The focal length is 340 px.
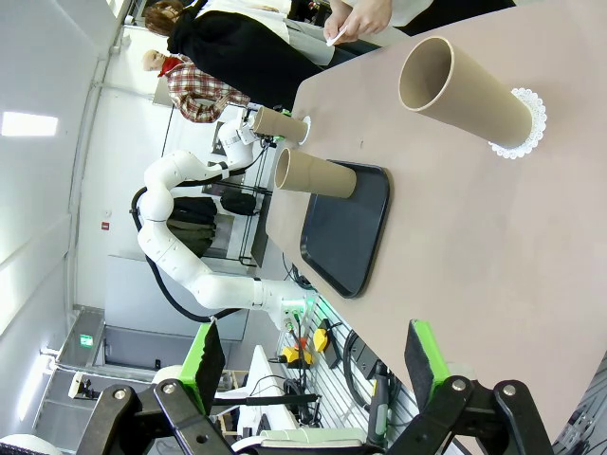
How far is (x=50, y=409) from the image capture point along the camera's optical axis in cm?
239.9

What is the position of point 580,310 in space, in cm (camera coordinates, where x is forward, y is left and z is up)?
(25.9, -27.5, -7.2)

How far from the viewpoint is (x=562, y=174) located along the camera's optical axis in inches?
11.68

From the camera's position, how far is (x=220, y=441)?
7.8 cm

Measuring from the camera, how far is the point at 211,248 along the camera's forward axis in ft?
14.984

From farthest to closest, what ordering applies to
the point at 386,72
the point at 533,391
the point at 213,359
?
the point at 386,72 > the point at 533,391 > the point at 213,359

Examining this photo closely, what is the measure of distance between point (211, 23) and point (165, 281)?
127.07 inches

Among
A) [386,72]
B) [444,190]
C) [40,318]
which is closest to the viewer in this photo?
[444,190]

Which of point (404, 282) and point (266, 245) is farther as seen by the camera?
point (266, 245)

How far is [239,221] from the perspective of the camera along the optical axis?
4594 millimetres

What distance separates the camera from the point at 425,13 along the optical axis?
0.650 metres

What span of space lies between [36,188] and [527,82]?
12.046ft

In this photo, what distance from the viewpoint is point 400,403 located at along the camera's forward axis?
26.80 inches

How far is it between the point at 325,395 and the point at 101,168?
13.731 ft

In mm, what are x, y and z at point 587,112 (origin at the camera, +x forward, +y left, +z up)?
(263, -307, 138)

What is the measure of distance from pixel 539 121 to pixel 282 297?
960mm

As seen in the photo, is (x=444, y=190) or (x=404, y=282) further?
(x=404, y=282)

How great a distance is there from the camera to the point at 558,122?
30.1 cm

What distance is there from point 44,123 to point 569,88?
355.7 centimetres

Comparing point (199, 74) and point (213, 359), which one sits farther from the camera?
point (199, 74)

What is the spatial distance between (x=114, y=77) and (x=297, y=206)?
4053 millimetres

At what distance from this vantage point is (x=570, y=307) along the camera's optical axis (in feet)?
0.887

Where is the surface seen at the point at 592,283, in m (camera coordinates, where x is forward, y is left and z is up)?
(0.252, -0.283, -0.045)
